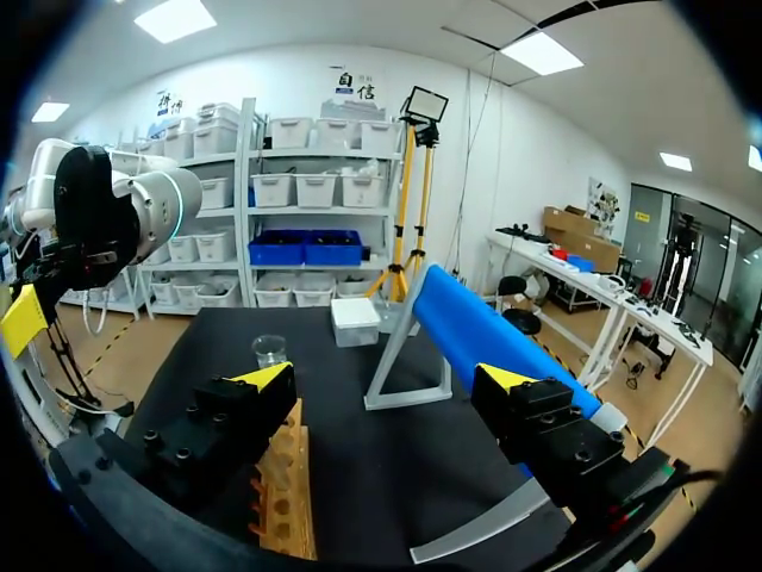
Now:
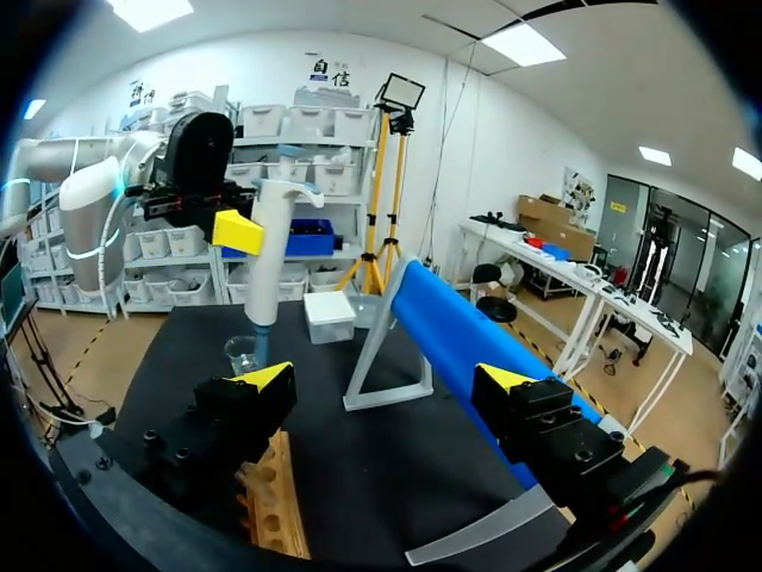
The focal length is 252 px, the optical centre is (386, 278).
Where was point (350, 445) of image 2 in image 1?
[367, 442]
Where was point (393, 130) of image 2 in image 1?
[419, 143]
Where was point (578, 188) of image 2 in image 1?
[602, 199]
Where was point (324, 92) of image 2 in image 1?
[350, 105]
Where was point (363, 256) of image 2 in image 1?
[390, 267]
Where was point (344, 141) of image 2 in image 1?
[371, 153]
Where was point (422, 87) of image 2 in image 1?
[445, 100]
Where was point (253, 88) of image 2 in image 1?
[280, 101]
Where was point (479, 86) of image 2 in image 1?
[501, 97]
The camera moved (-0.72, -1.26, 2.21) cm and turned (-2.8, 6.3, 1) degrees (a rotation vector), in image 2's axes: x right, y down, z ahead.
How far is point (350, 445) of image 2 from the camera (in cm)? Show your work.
In image 1: (367, 442)
Lens distortion: too large to triangulate
Depth ≈ 32.0 cm
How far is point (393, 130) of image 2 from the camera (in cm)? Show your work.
In image 1: (419, 143)
Lens distortion: too large to triangulate
Depth ≈ 175.7 cm
